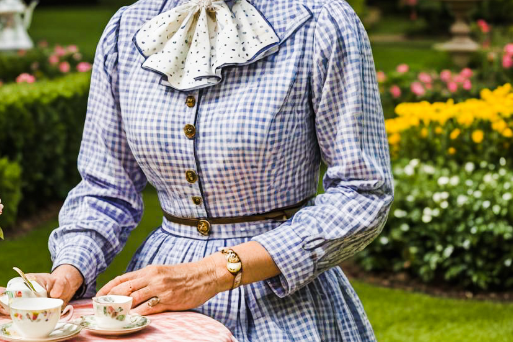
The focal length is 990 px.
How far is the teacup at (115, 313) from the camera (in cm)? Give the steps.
Endpoints: (92, 304), (132, 304)
Actual span ≈ 7.8 cm
Span in the image = 132 - 92 = 40 px
Depth = focal length × actual span / span in the image = 990 × 7.8 / 40 = 193.1 cm
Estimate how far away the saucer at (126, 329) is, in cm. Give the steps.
Endpoints: (77, 323), (150, 323)
Actual span ≈ 14.3 cm
Span in the image = 150 - 77 = 73 px
Depth = focal length × actual span / span in the image = 990 × 14.3 / 73 = 193.9 cm
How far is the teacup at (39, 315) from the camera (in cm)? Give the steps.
Endpoints: (10, 313), (62, 313)
Actual span ≈ 9.9 cm
Span in the image = 62 - 10 = 52 px
Depth = focal length × actual span / span in the image = 990 × 9.9 / 52 = 188.5 cm
